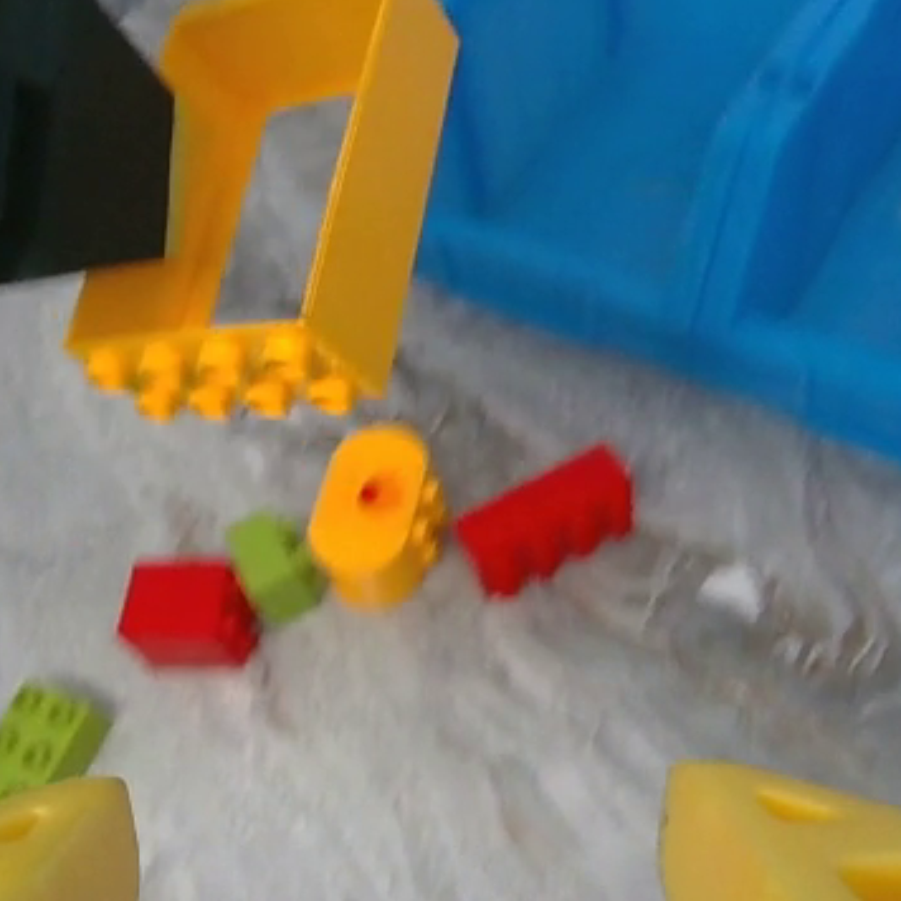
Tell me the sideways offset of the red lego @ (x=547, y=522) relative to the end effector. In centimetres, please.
Something like 5.6 centimetres to the right.
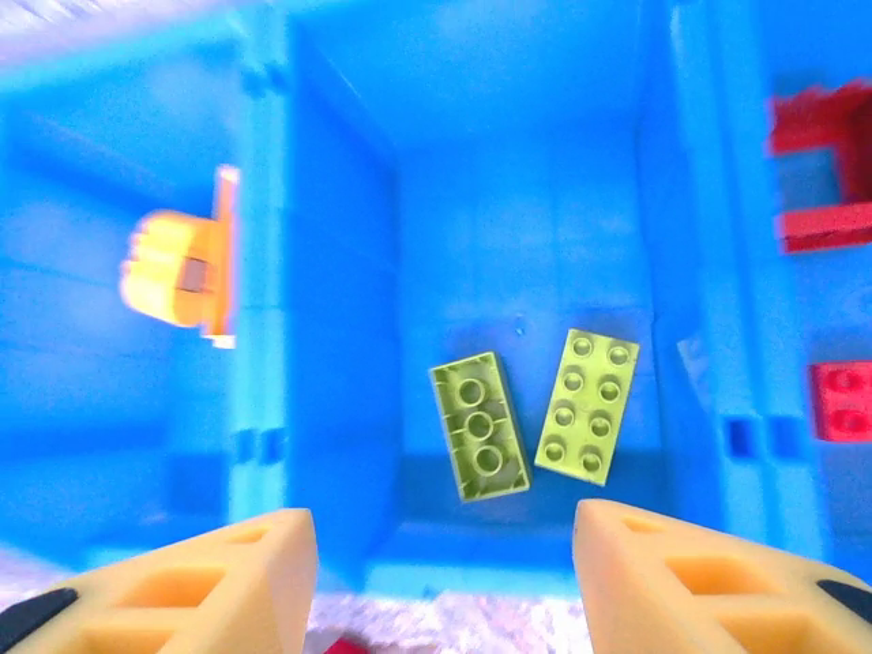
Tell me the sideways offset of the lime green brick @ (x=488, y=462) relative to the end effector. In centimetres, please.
Something like 2.3 centimetres to the right.
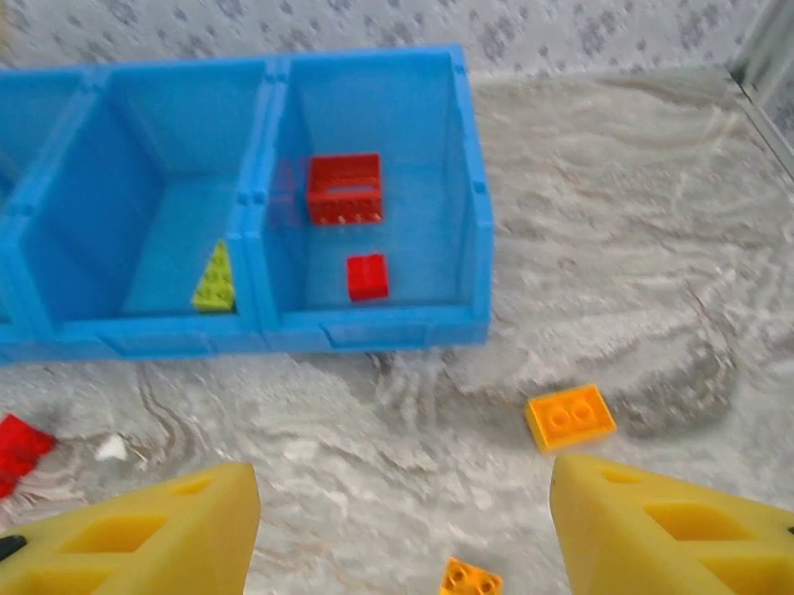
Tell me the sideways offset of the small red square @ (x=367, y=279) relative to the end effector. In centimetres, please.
Something like 2.4 centimetres to the left.
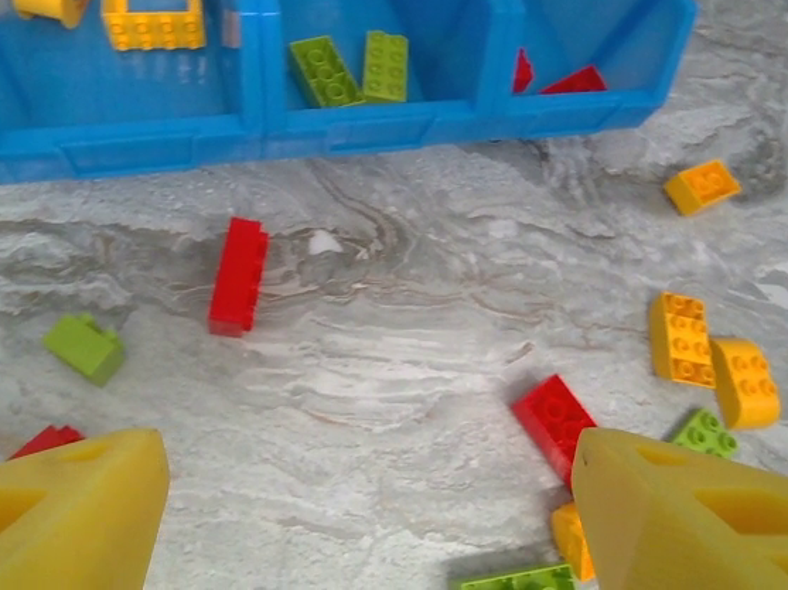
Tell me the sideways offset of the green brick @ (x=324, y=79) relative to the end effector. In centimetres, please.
Something like 3.2 centimetres to the left.
